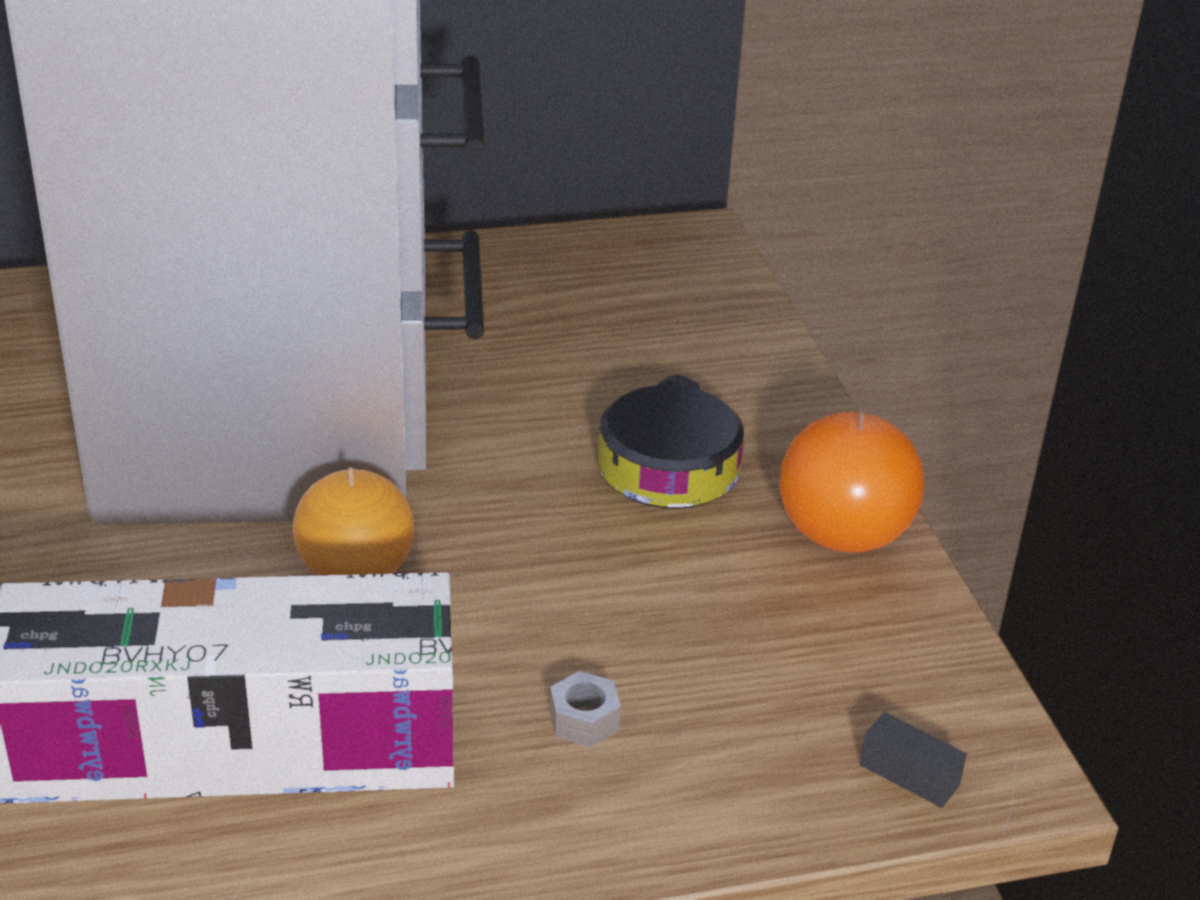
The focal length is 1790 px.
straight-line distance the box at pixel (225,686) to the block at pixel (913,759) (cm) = 32.5
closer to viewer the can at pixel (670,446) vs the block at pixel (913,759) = block
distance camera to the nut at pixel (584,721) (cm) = 87.2
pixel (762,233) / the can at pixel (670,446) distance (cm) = 184.2
